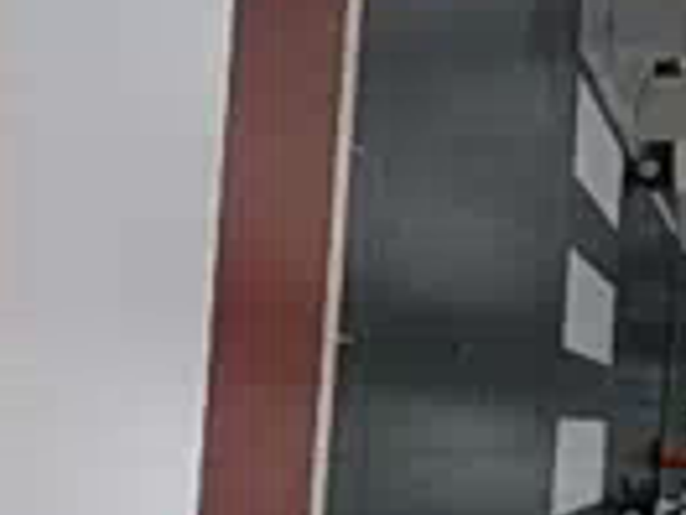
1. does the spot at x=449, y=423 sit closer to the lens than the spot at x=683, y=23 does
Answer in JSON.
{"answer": true}
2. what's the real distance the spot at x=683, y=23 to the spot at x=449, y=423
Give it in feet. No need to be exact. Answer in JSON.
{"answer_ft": 12}
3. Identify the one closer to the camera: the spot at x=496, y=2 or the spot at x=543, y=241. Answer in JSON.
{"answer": "spot at x=496, y=2"}
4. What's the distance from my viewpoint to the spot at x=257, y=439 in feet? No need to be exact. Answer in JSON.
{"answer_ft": 9}
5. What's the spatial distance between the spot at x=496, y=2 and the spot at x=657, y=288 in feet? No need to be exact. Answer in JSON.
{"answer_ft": 21}
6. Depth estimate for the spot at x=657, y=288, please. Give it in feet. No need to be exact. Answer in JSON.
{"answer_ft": 36}
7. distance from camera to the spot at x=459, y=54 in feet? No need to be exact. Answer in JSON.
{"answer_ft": 14}
